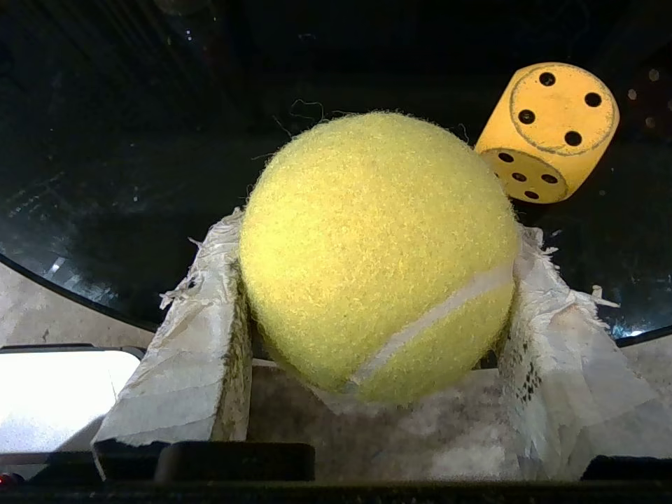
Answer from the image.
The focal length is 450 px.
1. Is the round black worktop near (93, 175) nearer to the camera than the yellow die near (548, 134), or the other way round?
the yellow die
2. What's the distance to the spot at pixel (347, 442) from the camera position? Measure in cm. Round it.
63 cm
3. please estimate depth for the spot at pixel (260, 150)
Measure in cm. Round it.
25 cm
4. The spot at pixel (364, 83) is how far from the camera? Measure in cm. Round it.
26 cm
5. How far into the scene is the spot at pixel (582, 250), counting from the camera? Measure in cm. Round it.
23 cm
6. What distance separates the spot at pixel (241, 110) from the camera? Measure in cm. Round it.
26 cm
